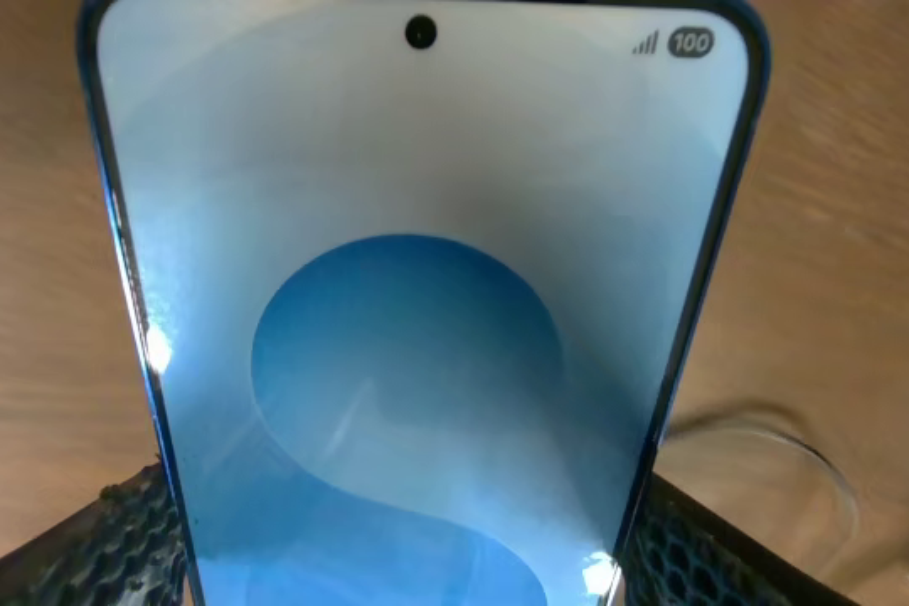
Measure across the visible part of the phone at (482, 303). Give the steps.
Physical span ≈ 7.5 cm
Edges: (128, 303), (699, 303)
Span in the image = 699 - 128 = 571 px
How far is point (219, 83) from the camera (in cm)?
6.2
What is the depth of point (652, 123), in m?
0.062
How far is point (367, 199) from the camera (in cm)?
6.7
